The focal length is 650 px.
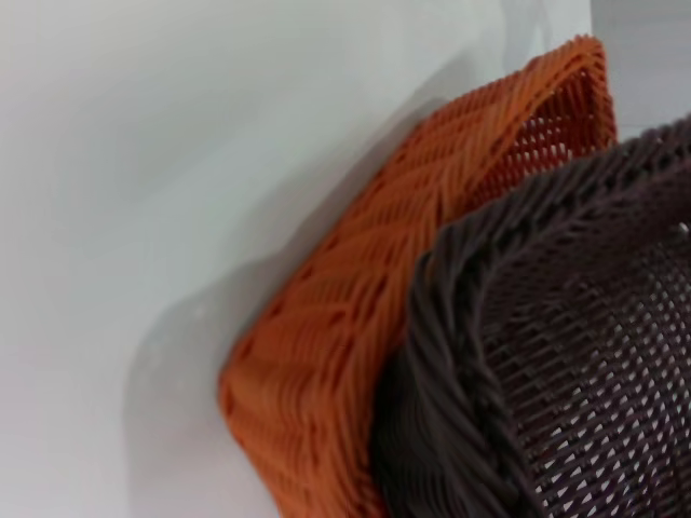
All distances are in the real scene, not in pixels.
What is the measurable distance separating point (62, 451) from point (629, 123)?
820 mm

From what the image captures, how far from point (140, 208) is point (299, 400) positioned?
3.46 inches

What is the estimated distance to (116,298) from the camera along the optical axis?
228mm

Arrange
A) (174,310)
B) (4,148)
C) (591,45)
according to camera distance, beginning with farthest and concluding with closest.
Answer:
(591,45), (174,310), (4,148)

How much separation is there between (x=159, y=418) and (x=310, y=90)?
0.157 meters

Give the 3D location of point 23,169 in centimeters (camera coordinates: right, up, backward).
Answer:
(-9.8, 2.7, -19.6)

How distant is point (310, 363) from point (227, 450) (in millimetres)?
83

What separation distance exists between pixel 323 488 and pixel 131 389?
8.1 centimetres

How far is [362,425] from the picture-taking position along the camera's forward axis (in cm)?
20.4

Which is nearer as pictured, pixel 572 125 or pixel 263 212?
pixel 263 212

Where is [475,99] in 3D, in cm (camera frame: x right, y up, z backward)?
(6.6, 8.6, -35.0)

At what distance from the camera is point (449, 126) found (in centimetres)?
33.9

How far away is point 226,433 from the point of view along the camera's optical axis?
0.281m

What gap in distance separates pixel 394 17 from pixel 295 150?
108 mm

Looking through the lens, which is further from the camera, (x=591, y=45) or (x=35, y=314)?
(x=591, y=45)

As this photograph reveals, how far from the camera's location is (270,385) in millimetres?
233

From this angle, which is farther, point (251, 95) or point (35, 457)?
point (251, 95)

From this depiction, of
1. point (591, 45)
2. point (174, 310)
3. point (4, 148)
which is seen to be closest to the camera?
point (4, 148)

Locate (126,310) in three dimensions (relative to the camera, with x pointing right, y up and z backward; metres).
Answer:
(-0.080, -0.018, -0.232)

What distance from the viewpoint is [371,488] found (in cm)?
20.7

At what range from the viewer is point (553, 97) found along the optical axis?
38.1 cm

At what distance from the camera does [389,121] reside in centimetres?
36.0

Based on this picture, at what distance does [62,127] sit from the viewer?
205 mm
